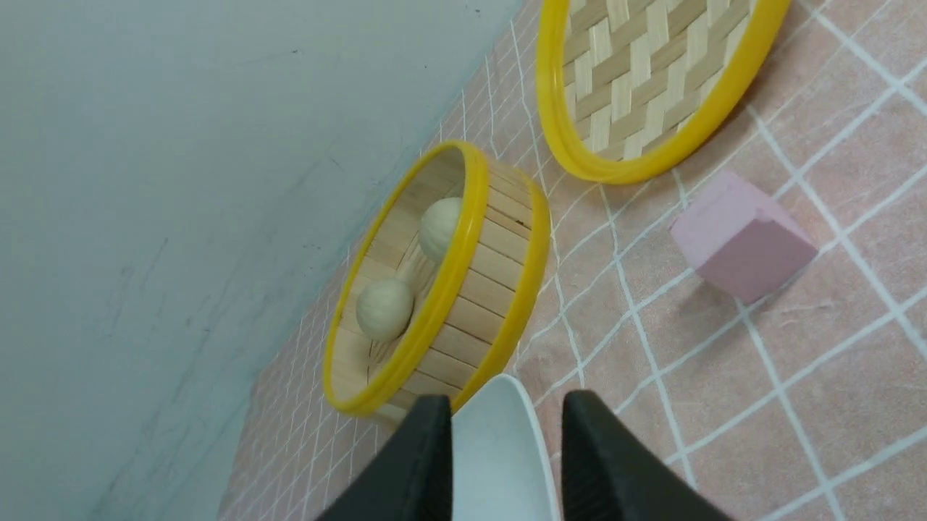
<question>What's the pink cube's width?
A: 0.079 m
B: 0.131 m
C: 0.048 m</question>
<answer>C</answer>
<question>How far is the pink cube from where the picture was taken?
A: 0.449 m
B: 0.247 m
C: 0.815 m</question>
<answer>B</answer>
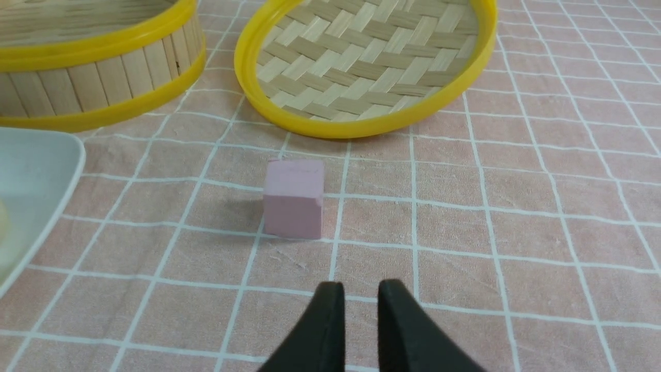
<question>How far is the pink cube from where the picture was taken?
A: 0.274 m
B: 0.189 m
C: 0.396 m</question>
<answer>A</answer>
